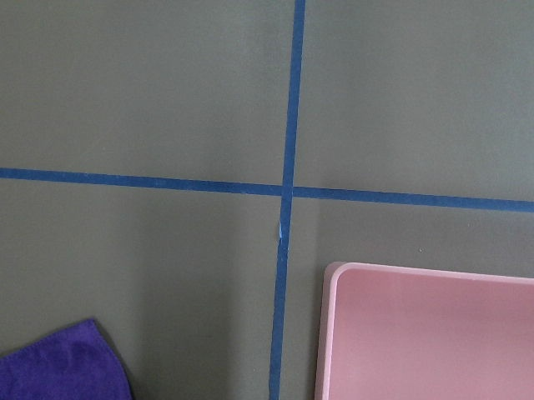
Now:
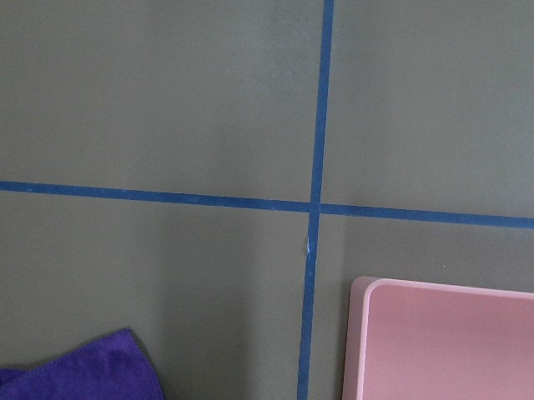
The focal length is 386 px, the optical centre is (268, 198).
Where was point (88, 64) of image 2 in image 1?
[47, 40]
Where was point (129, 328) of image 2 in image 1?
[94, 318]
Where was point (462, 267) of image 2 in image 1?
[439, 251]
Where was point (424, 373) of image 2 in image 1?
[399, 361]
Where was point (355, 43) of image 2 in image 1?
[330, 18]
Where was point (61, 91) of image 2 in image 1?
[18, 69]
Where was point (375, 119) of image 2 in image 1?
[350, 98]
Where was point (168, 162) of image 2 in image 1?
[132, 144]
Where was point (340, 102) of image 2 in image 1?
[313, 80]
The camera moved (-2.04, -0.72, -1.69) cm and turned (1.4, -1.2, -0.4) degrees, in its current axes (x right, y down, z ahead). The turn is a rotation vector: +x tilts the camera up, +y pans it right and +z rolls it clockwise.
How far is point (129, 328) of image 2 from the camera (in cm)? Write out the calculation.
In image 1: (94, 318)
Lens distortion: small
With the camera's turn undone = (94, 318) rotated by (-1.4, 1.2, 0.4) degrees = (101, 326)
Disparity in x = 101 - 129 = -28 px
Pixels from centre = 101 - 268 = -167 px
Depth = (focal length × move right - pixels from centre × move ahead) / disparity = (386 × (-2.04) - (-167) × (-1.69)) / (-28) = (-787.44 - 282.23) / (-28) = -1069.67 / (-28) = 38.2 cm
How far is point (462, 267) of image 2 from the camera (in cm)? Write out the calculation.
In image 1: (439, 251)
Lens distortion: small
With the camera's turn undone = (439, 251) rotated by (-1.4, 1.2, 0.4) degrees = (449, 262)
Disparity in x = 449 - 462 = -13 px
Pixels from centre = 449 - 268 = 181 px
Depth = (focal length × move right - pixels from centre × move ahead) / disparity = (386 × (-2.04) - 181 × (-1.69)) / (-13) = (-787.44 - (-305.89)) / (-13) = -481.55 / (-13) = 37.0 cm
